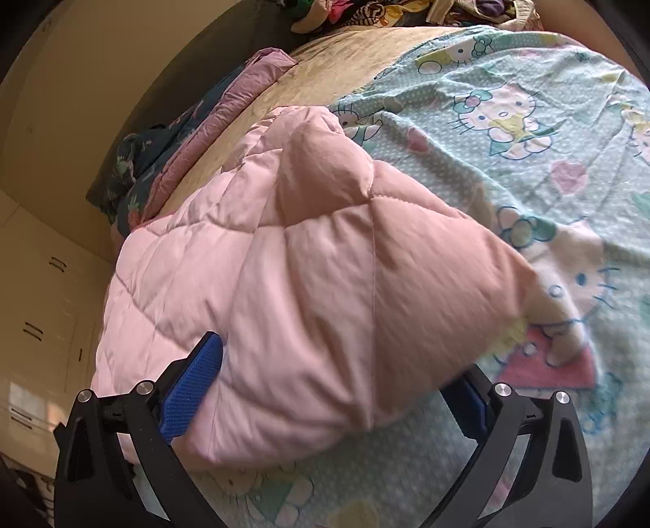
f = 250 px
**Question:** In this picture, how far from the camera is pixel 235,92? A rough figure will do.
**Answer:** That's 783 millimeters.

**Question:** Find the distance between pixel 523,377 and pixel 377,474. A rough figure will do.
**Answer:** ~90 millimeters

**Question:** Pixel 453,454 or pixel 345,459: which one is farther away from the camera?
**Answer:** Pixel 345,459 is more distant.

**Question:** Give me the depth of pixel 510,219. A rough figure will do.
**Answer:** Approximately 103 millimeters.

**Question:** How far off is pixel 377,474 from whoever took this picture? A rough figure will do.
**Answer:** It's roughly 97 millimeters from the lens.

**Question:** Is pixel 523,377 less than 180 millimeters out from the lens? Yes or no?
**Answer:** Yes.

